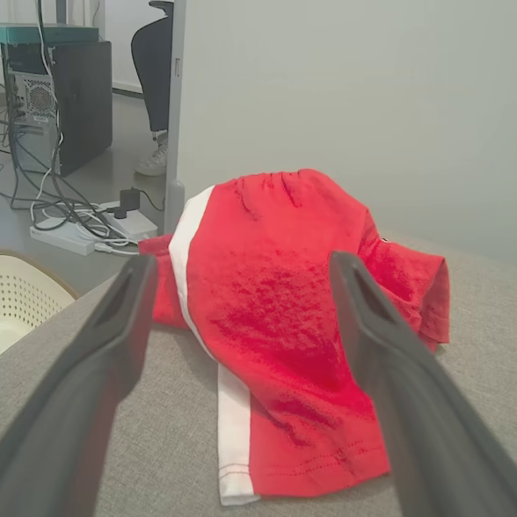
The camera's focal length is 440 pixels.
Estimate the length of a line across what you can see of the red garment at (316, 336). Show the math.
True size ≈ 22.6 cm
Opposite edges: (258, 175), (368, 478)
Size in pixels = √((368 - 258)² + (478 - 175)²) = 322 px
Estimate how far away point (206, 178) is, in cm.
95.2
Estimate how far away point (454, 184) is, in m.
0.738
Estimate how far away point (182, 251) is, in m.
0.321
